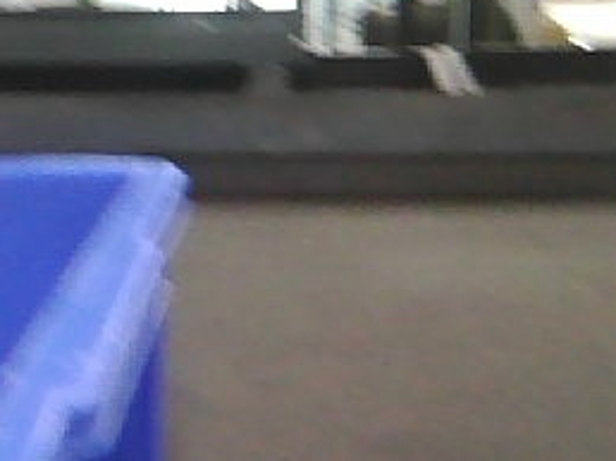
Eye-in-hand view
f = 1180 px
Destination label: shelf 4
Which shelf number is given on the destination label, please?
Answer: Shelf 4.
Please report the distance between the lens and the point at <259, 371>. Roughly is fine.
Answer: 71 cm from the camera.
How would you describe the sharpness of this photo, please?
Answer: Blurry and low in detail.
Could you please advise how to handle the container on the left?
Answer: Grip it firmly by its rim and keep it level in case there is something inside.
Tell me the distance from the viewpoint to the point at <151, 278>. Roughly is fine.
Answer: It's roughly 37 cm from the lens.
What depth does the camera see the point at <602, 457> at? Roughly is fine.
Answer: It's roughly 61 cm from the lens.
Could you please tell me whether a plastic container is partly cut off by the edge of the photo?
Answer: Yes, a plastic container is partly cut off by the edge.
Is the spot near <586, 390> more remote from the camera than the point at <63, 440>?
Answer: yes
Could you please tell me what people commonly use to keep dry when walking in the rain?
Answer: An umbrella or a raincoat.
